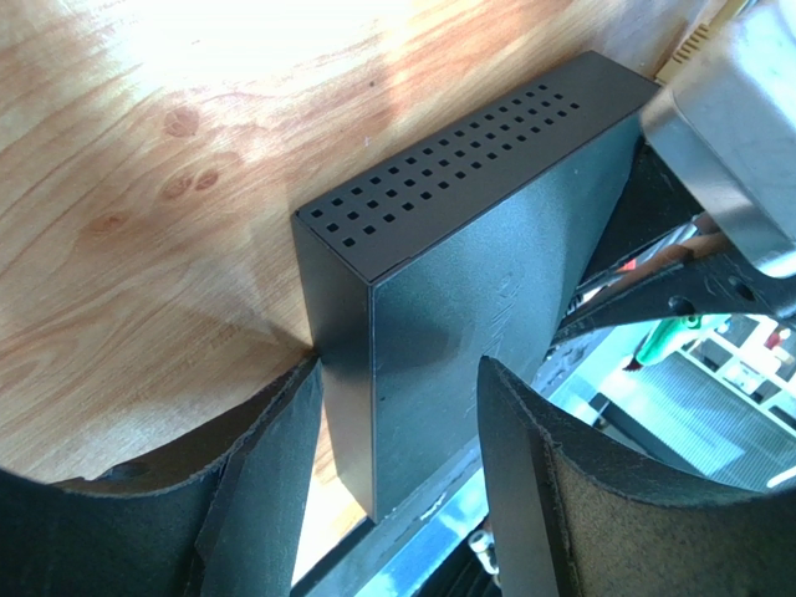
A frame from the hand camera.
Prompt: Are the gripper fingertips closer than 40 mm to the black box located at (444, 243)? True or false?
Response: false

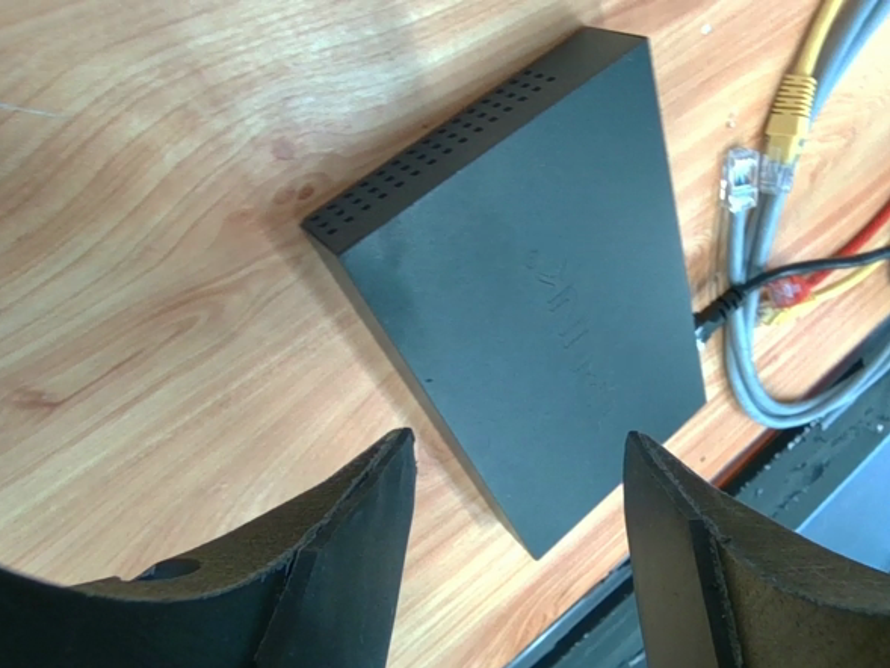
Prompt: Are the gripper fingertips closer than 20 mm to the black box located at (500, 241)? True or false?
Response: false

